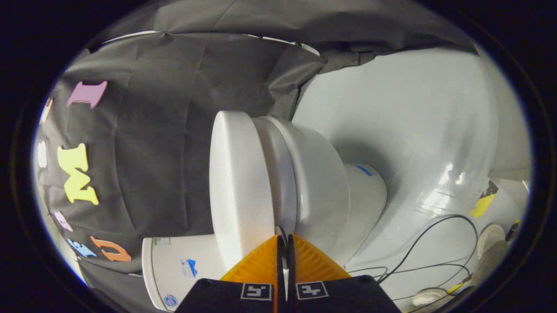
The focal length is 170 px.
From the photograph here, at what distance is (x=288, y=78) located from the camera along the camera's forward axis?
0.912 m

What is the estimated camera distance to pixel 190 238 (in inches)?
18.68

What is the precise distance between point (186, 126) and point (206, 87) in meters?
0.262

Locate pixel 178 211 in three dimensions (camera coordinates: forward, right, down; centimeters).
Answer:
(87.2, -64.6, 38.4)

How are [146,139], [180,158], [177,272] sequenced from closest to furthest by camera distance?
[177,272] → [146,139] → [180,158]

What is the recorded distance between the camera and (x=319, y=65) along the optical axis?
2.664 ft

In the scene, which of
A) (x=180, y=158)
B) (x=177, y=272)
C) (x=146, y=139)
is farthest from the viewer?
(x=180, y=158)

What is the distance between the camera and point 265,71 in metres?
0.862

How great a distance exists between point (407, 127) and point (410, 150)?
0.271 feet

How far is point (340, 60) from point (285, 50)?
1.080 ft

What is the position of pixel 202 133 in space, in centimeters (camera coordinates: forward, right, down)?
(84.9, -41.8, -15.1)

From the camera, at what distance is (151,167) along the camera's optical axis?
721mm

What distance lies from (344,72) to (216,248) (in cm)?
97.2

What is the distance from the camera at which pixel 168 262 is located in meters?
0.333

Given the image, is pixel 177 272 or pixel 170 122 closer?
pixel 177 272

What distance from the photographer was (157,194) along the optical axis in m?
0.772

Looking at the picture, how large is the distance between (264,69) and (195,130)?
0.556 metres

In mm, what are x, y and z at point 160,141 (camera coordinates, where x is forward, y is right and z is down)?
(722, -619, -104)

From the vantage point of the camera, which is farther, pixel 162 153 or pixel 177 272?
pixel 162 153

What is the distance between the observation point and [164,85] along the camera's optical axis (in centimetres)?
62.2

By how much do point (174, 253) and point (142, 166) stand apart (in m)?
0.582

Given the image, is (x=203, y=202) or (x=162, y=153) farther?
(x=203, y=202)

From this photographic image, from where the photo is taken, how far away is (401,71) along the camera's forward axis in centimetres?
38.1
